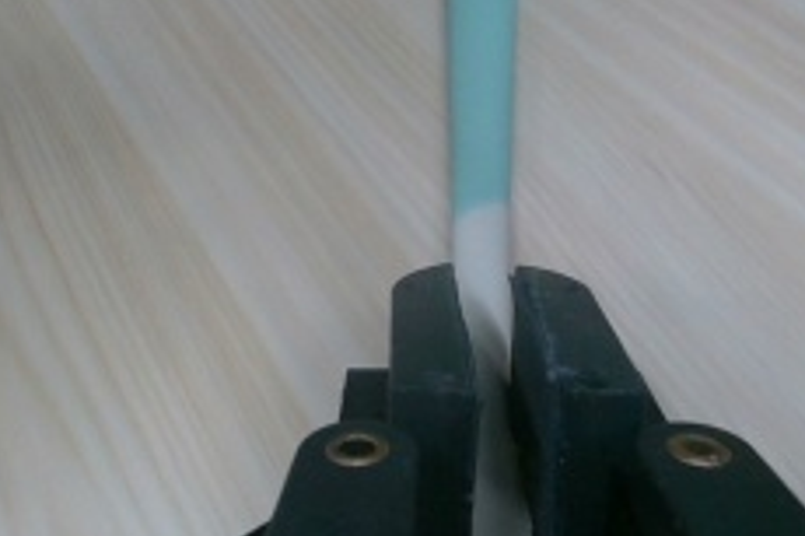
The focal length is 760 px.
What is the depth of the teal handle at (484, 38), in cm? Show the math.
Actual size: about 1.2 cm
Endpoints: (449, 38), (512, 38)
Size in the image = 512 - 449 = 63 px
Distance from the camera = focal length * actual size / size in the image = 760 * 1.2 / 63 = 14.5 cm
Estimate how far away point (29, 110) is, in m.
0.154
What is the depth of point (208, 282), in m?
0.130
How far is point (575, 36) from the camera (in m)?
0.151
